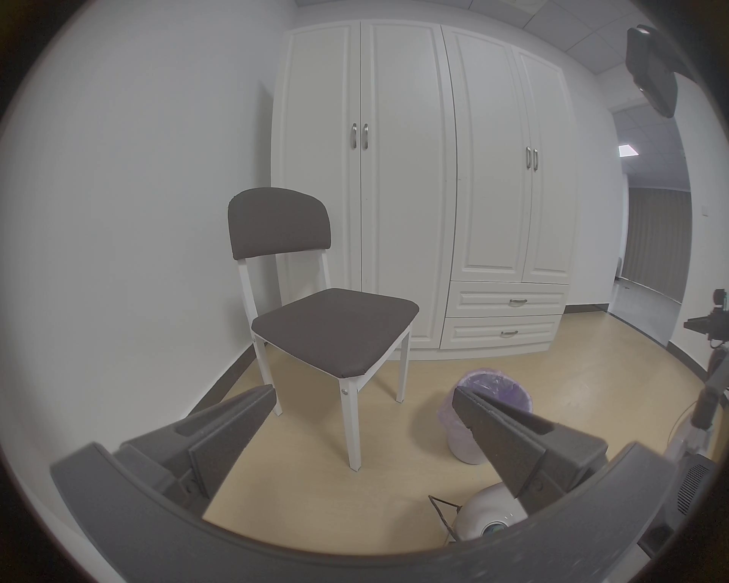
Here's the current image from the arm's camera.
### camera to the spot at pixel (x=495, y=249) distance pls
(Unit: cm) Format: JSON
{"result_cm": 78}

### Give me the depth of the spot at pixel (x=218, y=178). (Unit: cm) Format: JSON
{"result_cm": 66}

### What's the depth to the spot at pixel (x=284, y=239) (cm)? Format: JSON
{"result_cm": 57}

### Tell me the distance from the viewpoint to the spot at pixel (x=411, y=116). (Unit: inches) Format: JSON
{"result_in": 25}

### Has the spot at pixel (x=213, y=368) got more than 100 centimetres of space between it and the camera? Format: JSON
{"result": false}

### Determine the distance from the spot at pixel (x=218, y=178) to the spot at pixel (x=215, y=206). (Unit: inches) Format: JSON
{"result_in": 5}

